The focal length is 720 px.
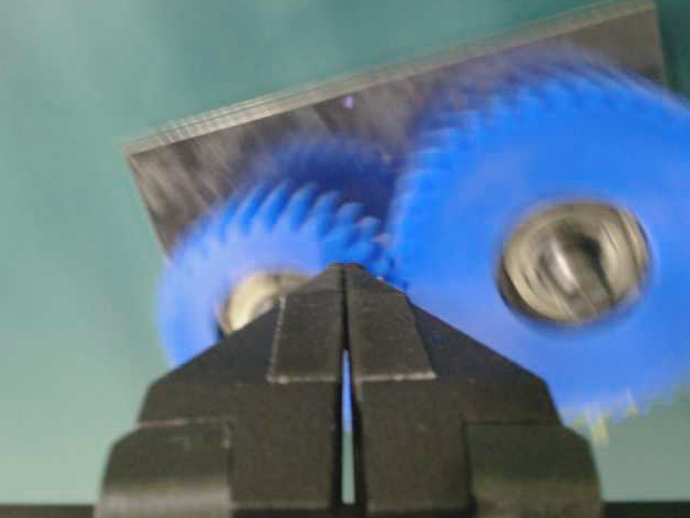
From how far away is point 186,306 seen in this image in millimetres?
173

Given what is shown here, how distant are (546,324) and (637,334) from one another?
0.020 meters

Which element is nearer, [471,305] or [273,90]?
[471,305]

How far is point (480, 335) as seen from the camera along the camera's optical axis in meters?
0.167

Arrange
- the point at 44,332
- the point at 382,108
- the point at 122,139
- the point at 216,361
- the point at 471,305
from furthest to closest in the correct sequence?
the point at 44,332, the point at 122,139, the point at 382,108, the point at 471,305, the point at 216,361

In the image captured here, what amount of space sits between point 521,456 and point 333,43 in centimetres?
15.0

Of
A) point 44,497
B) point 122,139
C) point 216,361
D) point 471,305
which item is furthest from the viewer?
point 44,497

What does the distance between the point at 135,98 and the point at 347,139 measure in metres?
0.068

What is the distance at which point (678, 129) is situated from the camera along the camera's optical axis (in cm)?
14.4

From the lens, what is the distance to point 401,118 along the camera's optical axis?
191 millimetres

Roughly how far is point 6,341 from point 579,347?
0.654ft

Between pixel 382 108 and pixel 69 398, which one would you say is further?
pixel 69 398

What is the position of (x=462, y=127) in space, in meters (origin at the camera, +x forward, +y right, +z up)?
(0.152, 0.025, 0.028)

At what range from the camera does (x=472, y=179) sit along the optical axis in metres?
0.152

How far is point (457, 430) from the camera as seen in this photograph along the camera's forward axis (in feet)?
0.263

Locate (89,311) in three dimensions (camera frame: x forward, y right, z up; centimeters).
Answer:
(24.9, -8.9, -1.8)

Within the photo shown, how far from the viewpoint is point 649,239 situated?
15.4 centimetres

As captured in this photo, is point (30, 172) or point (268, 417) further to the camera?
point (30, 172)

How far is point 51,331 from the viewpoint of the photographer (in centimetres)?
25.4

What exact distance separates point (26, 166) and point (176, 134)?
63 millimetres

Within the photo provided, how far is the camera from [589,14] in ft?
0.600

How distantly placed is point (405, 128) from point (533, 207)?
0.051 meters

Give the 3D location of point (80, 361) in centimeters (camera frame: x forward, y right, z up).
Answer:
(25.8, -9.5, -3.7)
